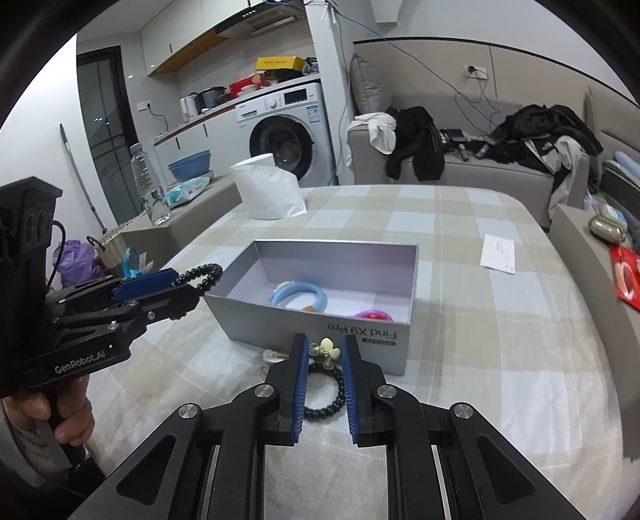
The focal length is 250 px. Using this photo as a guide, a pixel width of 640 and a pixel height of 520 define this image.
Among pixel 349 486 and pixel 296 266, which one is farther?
pixel 296 266

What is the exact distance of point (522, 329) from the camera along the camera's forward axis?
6.97 inches

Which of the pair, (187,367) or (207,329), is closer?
(187,367)

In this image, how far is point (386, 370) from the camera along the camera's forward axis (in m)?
0.178

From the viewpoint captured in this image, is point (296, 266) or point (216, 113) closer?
point (296, 266)

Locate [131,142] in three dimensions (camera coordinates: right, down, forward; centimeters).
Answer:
(-171.7, -111.1, 162.8)

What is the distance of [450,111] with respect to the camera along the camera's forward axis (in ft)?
4.143

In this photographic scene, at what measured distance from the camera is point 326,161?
4.738ft

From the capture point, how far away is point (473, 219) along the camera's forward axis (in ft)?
1.186

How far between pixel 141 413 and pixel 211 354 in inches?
4.15

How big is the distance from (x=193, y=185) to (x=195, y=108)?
1523 millimetres

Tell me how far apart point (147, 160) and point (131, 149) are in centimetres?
5.4

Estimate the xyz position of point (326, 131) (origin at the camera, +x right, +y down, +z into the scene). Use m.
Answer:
(0.037, -0.763, 1.353)

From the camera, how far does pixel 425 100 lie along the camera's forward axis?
132.4cm

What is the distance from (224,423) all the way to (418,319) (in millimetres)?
204

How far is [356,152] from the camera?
1168mm

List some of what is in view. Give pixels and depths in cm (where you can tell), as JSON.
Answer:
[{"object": "box", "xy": [302, 259], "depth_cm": 27.2}, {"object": "pink ring", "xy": [373, 315]}, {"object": "small pale clip", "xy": [274, 354], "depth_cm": 21.1}, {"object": "pale flower charm", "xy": [327, 352], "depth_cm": 12.6}, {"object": "bracelet", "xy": [200, 274]}, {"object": "light blue ring", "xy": [300, 288]}]

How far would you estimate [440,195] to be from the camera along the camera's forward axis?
1.501ft
